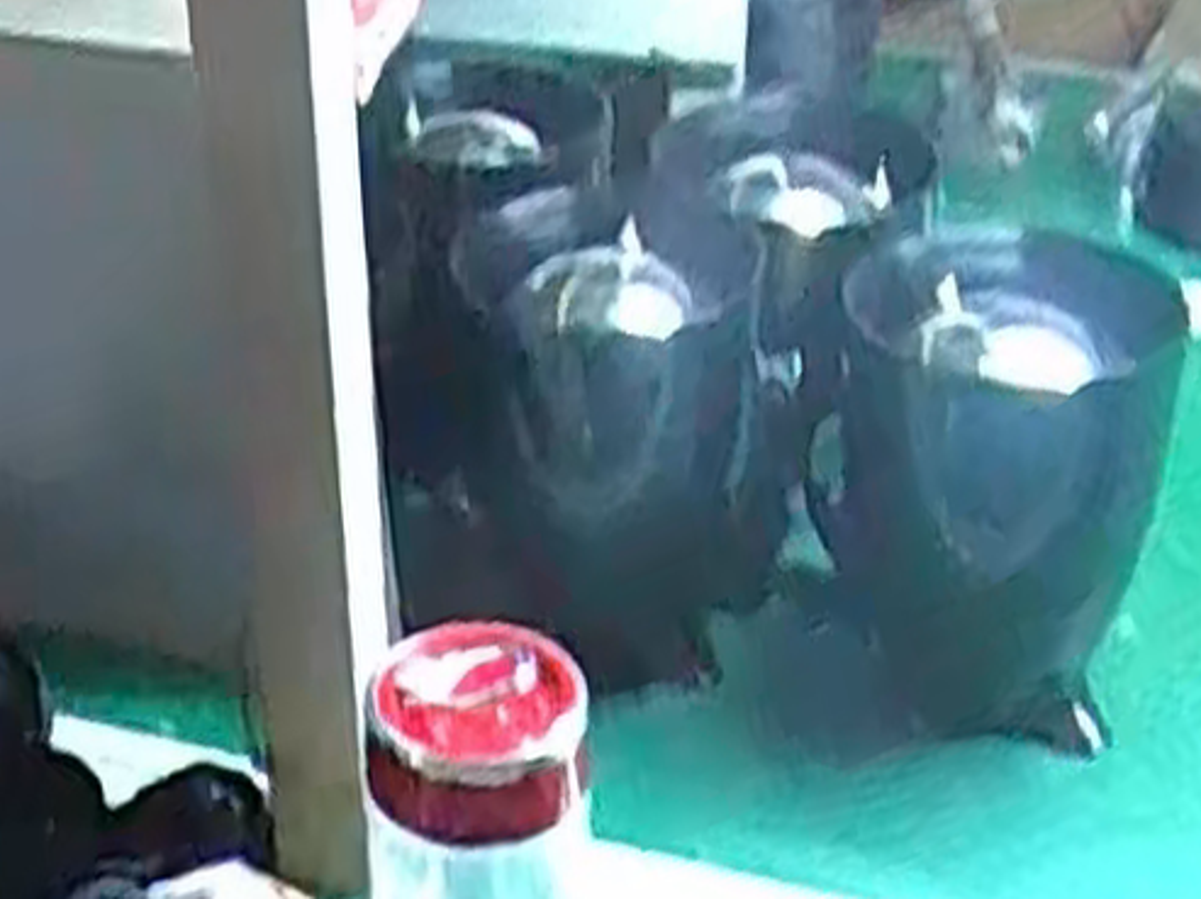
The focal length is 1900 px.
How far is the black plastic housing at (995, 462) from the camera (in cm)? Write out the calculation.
Opposite edges: (995, 229), (995, 735)
Physical span ≈ 22.2 cm
Span in the image = 735 − 229 = 506 px
Distance from the camera = focal length × physical span / span in the image = 1900 × 22.2 / 506 = 83.4 cm
